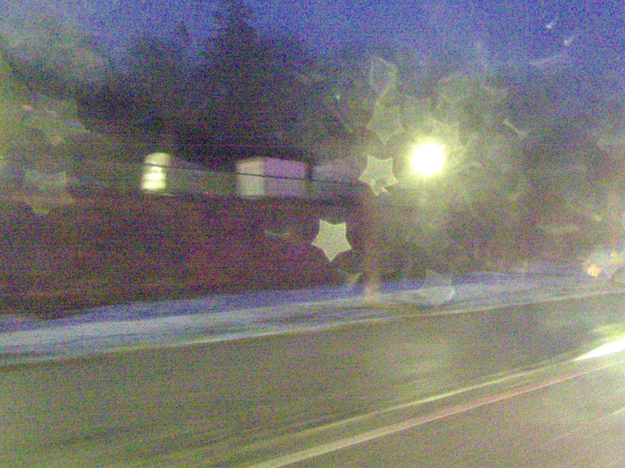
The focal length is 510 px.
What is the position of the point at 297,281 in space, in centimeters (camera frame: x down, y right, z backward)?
(192, -61, -2167)

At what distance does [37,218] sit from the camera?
1526 centimetres

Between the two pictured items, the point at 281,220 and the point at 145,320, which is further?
the point at 281,220

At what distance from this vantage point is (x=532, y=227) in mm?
29765

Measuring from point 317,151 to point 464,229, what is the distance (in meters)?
19.9

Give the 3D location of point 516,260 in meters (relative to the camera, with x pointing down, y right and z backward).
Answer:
(1.45, 11.35, -27.41)

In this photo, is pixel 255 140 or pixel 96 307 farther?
pixel 255 140

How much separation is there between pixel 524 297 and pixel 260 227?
1149 centimetres

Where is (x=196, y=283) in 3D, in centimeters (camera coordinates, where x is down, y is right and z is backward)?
(168, -405, -1862)

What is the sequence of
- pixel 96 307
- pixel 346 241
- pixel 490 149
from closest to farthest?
1. pixel 96 307
2. pixel 346 241
3. pixel 490 149

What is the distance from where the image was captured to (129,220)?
17135mm

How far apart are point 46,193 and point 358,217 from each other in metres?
14.2

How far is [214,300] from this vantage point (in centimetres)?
1466

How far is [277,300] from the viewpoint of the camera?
563 inches

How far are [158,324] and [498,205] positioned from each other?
26967mm

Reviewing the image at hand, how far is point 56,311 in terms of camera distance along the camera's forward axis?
12.3 m

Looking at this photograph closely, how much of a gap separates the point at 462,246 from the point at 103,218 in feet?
59.5

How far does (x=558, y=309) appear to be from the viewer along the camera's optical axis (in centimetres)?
953

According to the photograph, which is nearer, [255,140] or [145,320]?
[145,320]

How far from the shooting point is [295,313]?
10.7 meters

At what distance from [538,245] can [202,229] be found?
63.8 feet

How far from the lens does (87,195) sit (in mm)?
16261

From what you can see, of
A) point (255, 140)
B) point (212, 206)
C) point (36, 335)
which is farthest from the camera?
point (255, 140)
